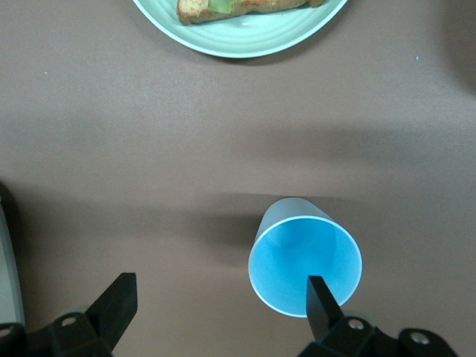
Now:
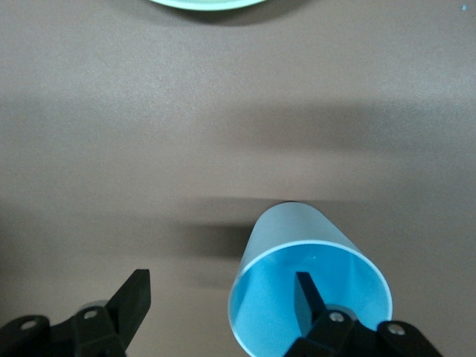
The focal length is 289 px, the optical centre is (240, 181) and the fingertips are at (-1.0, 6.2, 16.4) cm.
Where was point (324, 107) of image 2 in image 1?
[318, 126]
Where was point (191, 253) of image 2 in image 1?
[213, 236]
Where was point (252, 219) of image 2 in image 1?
[262, 210]
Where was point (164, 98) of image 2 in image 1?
[198, 117]
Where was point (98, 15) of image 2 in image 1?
[152, 55]
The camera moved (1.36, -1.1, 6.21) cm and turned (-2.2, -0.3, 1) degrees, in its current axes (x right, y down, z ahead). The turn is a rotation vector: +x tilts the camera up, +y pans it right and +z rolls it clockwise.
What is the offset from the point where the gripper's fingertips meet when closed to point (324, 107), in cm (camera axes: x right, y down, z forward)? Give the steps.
In image 1: (318, 126)
Lens distortion: small
Without the rotation = (318, 126) rotated by (2.2, 0.3, -1) degrees = (319, 113)
Parallax in y = 113 - 107 = 6 px, too small to triangulate
Depth by eye: about 19.0 cm
Right of the camera = (x - centre x) * depth / focal length = (324 - 240) * 19.0 / 289 = 5.5 cm
Down from the camera = (y - centre y) * depth / focal length = (107 - 181) * 19.0 / 289 = -4.9 cm
Offset = (right, down, depth) - fingertips = (5.5, -4.9, 19.0) - (-1.0, 6.2, 16.4) = (6.5, -11.1, 2.6) cm
Between the fingers? no
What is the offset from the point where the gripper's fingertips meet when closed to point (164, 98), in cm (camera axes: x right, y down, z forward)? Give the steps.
In image 1: (198, 117)
Lens distortion: small
Without the rotation = (198, 117) rotated by (2.2, 0.3, -1) degrees = (198, 106)
Parallax in x = 198 - 164 = 34 px
Pixels from centre = 198 - 240 = -42 px
Depth = (focal length * move right - pixels from centre * move ahead) / parallax = (289 * 1.36 - (-42) * 6.21) / 34 = (393.04 - (-260.82)) / 34 = 653.86 / 34 = 19.2 cm
Right of the camera = (x - centre x) * depth / focal length = (164 - 240) * 19.2 / 289 = -5.0 cm
Down from the camera = (y - centre y) * depth / focal length = (98 - 181) * 19.2 / 289 = -5.5 cm
Offset = (right, down, depth) - fingertips = (-5.0, -5.5, 19.2) - (-1.0, 6.2, 16.4) = (-4.0, -11.7, 2.8) cm
Between the fingers? no
